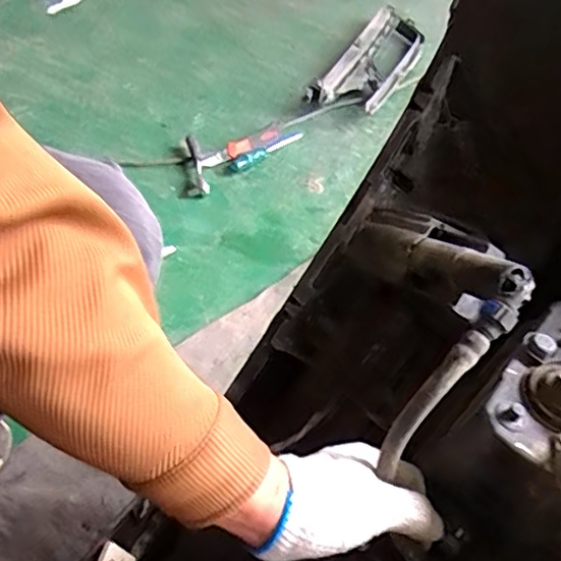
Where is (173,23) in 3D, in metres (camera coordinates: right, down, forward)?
(-0.253, -0.608, 1.408)

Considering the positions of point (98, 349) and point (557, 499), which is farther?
point (557, 499)

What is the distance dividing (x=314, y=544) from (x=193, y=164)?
79.0cm

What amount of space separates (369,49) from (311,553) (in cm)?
119.7

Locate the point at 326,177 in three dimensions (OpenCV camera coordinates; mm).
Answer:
(84, -188, 1087)

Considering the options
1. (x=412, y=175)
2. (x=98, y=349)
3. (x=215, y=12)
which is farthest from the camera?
(x=215, y=12)

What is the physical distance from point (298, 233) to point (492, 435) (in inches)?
24.48

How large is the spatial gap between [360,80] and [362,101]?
2.90 inches

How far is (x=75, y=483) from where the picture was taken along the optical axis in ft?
2.144

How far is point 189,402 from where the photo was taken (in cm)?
37.2

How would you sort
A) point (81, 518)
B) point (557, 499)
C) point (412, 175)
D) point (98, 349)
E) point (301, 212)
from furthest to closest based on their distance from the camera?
point (301, 212)
point (81, 518)
point (412, 175)
point (557, 499)
point (98, 349)

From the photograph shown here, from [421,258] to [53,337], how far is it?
0.918ft

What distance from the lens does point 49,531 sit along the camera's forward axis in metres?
0.625

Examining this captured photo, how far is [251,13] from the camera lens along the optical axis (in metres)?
1.460

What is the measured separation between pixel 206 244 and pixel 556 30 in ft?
1.876

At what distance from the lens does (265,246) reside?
95.7cm

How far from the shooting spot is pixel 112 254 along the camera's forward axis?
0.370m

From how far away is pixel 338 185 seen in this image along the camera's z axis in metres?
1.074

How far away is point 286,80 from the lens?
1.291 metres

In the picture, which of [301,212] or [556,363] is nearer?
[556,363]

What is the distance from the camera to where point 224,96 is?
1.247 meters

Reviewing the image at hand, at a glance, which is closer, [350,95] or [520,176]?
[520,176]

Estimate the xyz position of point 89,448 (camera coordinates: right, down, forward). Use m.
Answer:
(-0.117, 0.102, 0.364)
